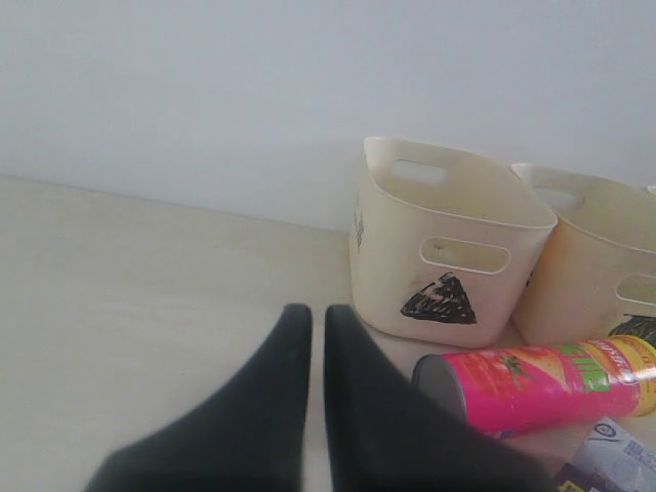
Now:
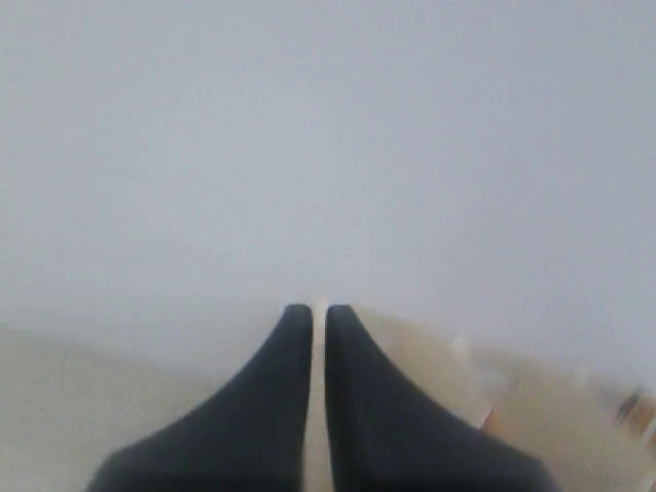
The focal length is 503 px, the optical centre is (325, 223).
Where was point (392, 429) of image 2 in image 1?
on the gripper
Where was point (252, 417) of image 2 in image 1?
on the gripper
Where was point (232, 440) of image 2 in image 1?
on the gripper
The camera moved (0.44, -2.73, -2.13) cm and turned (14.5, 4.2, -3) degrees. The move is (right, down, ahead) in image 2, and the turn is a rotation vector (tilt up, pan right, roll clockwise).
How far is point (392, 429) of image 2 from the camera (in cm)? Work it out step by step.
Match in image 1: it moves with the camera, so can't triangulate
Depth ≈ 6.5 cm
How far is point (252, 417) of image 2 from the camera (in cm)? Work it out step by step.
Match in image 1: it moves with the camera, so can't triangulate
Depth ≈ 6.8 cm
